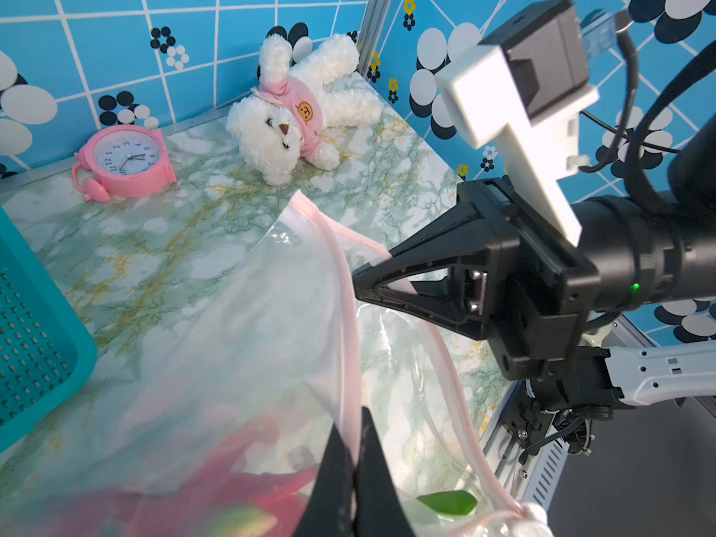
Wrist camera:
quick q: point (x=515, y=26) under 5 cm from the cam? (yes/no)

No.

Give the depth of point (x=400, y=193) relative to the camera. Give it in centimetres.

65.0 cm.

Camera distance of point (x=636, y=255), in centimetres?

14.8 cm.

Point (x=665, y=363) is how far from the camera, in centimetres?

39.4 cm.

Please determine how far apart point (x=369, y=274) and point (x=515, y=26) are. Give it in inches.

4.8 in.

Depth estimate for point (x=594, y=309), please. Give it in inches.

6.2 in.

